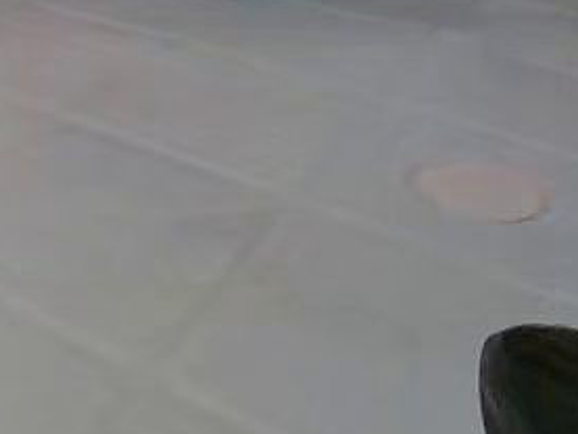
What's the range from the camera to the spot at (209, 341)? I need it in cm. 22.1
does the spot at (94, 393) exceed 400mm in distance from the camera nope
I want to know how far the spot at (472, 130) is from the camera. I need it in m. 0.369
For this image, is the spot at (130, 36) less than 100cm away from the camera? yep
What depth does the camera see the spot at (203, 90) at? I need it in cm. 37.7
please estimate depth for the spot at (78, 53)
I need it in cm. 40.5
